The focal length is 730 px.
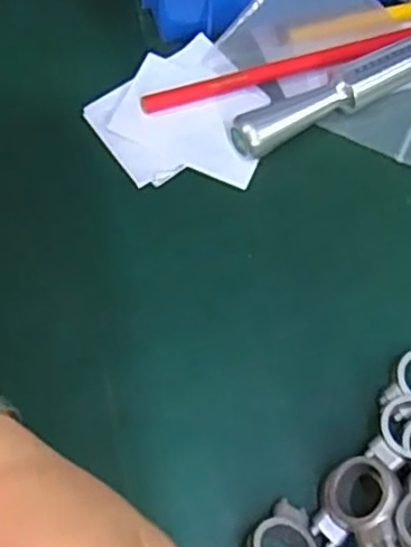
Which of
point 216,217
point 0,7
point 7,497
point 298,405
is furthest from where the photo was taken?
point 0,7

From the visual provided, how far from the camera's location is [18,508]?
0.20 meters

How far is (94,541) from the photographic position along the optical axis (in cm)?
19.5

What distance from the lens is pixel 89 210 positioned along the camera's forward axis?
13.66 inches

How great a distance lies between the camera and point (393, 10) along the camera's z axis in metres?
0.39

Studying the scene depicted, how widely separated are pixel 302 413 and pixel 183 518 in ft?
0.21

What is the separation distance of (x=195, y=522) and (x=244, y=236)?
12.6 centimetres

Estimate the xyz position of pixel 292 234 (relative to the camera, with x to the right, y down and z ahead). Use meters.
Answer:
(0.041, -0.018, 0.342)

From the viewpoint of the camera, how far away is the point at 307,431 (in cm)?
30.4

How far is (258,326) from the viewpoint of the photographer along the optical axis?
32.4 centimetres

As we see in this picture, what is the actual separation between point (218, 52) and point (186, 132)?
0.151 ft

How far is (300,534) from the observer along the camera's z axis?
0.28 meters

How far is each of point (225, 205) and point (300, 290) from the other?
0.05m

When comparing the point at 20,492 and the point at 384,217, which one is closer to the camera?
the point at 20,492

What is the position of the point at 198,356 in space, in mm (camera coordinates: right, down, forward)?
(-3, 35, 317)

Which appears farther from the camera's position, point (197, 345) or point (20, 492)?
point (197, 345)

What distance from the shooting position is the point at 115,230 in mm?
342

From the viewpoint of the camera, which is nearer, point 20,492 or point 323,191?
point 20,492

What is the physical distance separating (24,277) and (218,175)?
0.10 metres

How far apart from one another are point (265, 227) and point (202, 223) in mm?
30

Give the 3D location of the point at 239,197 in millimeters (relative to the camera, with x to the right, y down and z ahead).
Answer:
(16, -37, 349)

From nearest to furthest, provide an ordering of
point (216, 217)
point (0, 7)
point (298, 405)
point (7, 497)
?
point (7, 497) → point (298, 405) → point (216, 217) → point (0, 7)

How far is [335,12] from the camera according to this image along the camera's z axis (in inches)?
14.75
